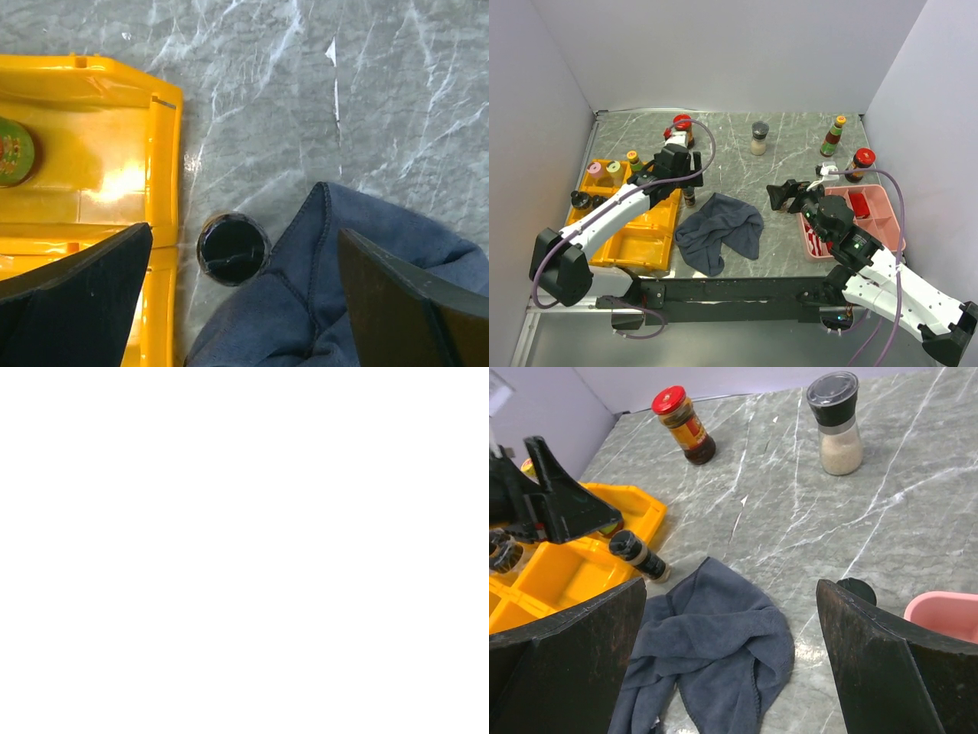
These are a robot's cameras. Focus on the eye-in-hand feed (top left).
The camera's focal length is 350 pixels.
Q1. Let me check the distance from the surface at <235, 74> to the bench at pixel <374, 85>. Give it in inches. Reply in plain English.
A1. Straight-line distance, the surface at <235, 74> to the bench at pixel <374, 85>: 4.9 in.

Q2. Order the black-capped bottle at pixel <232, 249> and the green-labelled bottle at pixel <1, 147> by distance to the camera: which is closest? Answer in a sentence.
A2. When the black-capped bottle at pixel <232, 249> and the green-labelled bottle at pixel <1, 147> are compared by distance to the camera, the closer is the black-capped bottle.

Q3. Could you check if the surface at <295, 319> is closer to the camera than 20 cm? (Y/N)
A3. N

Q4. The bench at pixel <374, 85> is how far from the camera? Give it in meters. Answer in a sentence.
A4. The distance from the camera to the bench at pixel <374, 85> is 0.312 m.

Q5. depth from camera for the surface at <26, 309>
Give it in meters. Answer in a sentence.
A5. The range from the camera to the surface at <26, 309> is 0.073 m.

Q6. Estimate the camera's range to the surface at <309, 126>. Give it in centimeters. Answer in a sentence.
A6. The surface at <309, 126> lies at roughly 30.6 cm from the camera.

